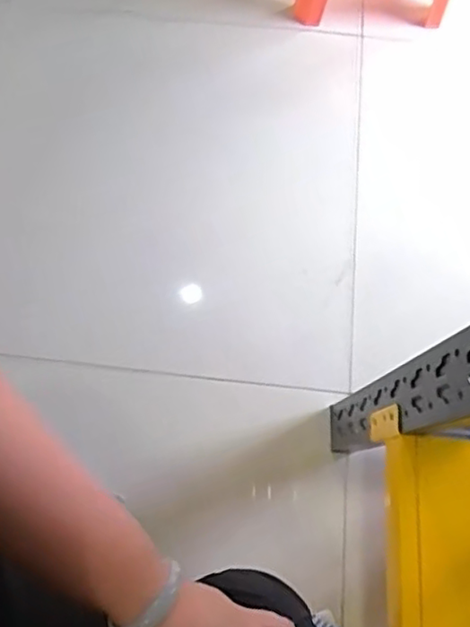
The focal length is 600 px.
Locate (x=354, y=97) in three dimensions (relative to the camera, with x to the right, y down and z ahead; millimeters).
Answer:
(266, -484, 1321)

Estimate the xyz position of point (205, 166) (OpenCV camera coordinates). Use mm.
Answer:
(-73, -367, 1468)

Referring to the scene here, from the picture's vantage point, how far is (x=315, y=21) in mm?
1267

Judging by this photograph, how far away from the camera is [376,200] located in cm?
154.5

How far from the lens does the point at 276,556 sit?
1.052 meters

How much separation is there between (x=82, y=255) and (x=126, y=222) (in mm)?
144

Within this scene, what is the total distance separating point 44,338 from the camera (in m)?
1.561

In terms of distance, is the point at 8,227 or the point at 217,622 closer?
the point at 217,622

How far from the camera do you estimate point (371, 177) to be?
4.849ft

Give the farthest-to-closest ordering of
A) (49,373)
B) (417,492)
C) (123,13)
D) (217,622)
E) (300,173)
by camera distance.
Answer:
(300,173) → (123,13) → (49,373) → (417,492) → (217,622)

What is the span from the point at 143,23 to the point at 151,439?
2.968 feet

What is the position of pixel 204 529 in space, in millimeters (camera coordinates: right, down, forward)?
(-55, 374, 1077)

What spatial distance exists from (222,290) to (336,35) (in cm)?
67.9

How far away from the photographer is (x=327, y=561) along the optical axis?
1033mm

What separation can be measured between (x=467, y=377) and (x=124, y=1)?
1141 millimetres

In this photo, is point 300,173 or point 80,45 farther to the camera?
point 300,173

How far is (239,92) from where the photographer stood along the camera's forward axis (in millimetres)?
1384

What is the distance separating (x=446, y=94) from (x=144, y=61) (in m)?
0.727

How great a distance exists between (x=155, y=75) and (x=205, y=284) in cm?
53.9

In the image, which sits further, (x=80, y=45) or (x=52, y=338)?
(x=52, y=338)

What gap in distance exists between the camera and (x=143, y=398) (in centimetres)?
111.7

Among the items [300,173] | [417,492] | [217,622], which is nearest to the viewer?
[217,622]

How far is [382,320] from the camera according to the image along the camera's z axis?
5.644 feet
